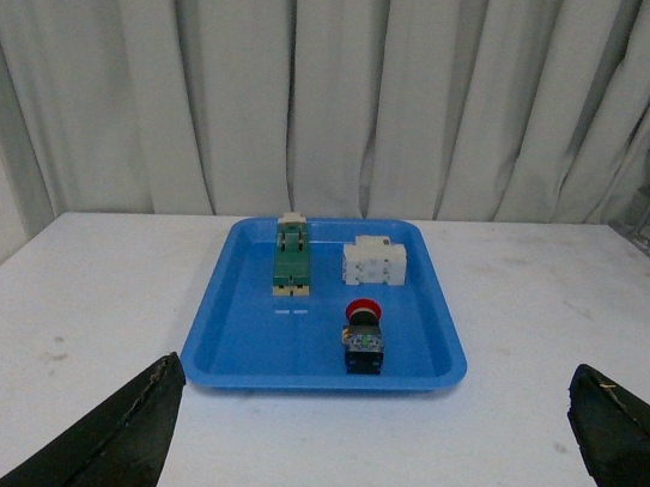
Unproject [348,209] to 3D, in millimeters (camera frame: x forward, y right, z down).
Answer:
(736, 37, -51)

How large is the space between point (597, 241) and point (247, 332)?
0.538 metres

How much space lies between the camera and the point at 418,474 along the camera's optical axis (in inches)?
14.35

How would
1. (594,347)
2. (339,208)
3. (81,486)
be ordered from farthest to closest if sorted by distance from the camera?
(339,208)
(594,347)
(81,486)

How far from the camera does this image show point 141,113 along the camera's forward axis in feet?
2.149

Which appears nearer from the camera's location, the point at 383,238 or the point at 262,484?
the point at 262,484

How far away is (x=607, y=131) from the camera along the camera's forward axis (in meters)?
0.662

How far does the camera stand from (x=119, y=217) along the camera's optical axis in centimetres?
74.3

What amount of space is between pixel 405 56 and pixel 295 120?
0.165 meters

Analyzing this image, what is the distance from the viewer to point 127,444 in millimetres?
76

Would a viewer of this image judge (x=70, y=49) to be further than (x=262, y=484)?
Yes

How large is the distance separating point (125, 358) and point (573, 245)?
0.617m

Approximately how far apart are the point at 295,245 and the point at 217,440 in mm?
274

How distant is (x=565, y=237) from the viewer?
0.716 m

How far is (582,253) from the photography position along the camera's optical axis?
675 millimetres

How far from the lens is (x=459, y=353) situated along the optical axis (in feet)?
1.445

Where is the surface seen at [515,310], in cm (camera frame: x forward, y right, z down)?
(55.6, 22.3, 7.9)

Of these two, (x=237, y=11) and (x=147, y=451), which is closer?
(x=147, y=451)

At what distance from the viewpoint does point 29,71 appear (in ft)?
2.084

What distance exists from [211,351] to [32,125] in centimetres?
45.3

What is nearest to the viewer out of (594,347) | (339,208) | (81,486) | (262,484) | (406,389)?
(81,486)

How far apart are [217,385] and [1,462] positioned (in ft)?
0.570

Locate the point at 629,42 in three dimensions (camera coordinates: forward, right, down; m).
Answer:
(0.607, 0.385, -0.255)
